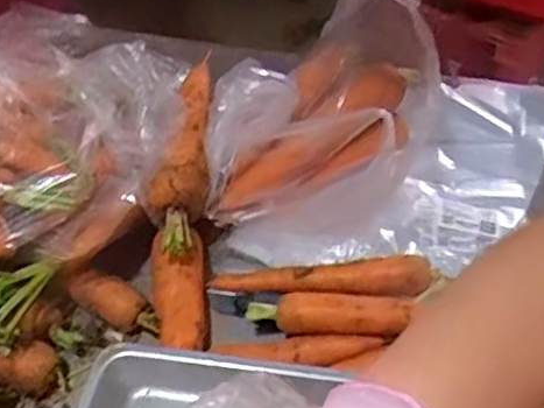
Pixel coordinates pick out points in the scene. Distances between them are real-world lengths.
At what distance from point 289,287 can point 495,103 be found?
1.055 ft

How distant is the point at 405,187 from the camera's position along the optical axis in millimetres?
661

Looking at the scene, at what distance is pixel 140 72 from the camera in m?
0.598

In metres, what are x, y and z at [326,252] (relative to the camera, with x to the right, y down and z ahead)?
(0.049, 0.043, 0.608)

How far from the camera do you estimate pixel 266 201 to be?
64.9 centimetres

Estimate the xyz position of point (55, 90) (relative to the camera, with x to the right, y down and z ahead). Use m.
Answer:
(-0.187, -0.098, 0.596)

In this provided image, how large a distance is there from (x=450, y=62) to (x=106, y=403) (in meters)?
1.498

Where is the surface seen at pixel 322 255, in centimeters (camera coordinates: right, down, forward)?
(4.5, 4.6, 60.9)

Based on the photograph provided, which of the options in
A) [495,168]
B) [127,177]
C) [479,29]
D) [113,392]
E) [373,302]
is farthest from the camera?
[479,29]

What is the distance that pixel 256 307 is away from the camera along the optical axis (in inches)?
22.45

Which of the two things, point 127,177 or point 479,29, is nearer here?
point 127,177

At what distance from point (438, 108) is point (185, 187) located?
0.928ft

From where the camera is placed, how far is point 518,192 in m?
0.665

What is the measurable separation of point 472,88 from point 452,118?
0.062m

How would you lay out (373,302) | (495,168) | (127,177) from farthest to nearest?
1. (495,168)
2. (127,177)
3. (373,302)

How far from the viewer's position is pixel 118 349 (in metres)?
0.448

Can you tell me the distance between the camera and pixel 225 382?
0.435 meters

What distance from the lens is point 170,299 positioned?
0.574 metres

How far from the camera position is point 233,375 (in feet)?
1.430

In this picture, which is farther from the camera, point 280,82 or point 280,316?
point 280,82

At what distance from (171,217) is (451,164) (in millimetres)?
290

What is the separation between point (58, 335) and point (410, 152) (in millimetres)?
376
